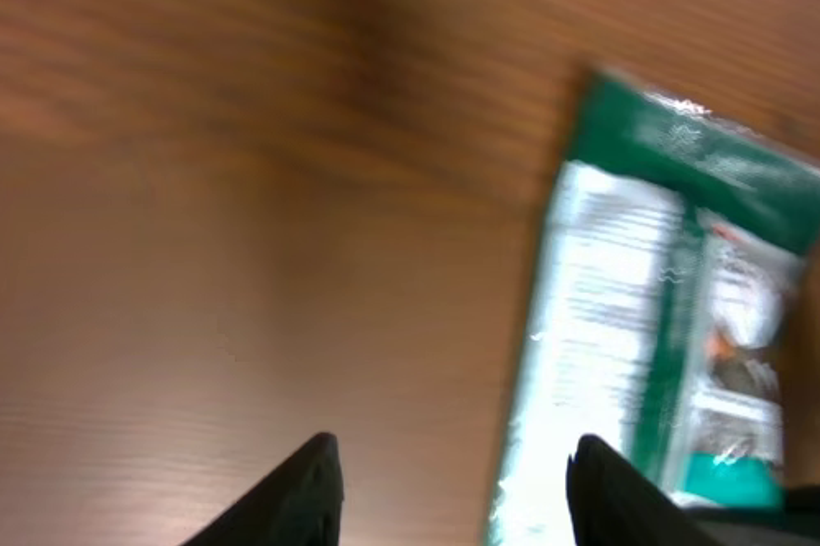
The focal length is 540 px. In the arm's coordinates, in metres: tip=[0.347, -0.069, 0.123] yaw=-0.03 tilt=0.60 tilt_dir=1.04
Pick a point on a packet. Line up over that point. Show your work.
Packet: at (694, 209)
Spot straight below the gripper: (349, 372)
Gap right in the image ≈ 0.160 m
Gap up in the image ≈ 0.076 m
Image right, in the arm's axes = (cos(yaw), sin(yaw)) = (cos(-0.03), sin(-0.03)) = (1.000, -0.030)
Image up, in the arm's axes = (-sin(yaw), cos(yaw)) = (0.030, 1.000)
Move = gap right × image right + gap up × image up = 0.160 × (1.000, -0.030) + 0.076 × (0.030, 1.000) = (0.162, 0.071) m
Goal = tip + move = (0.347, -0.069) + (0.162, 0.071) = (0.509, 0.002) m
Distance to move = √(0.162² + 0.071²) = 0.177 m
Lined up to begin with (within 0.02 m)? 0.177 ≥ 0.02, so no
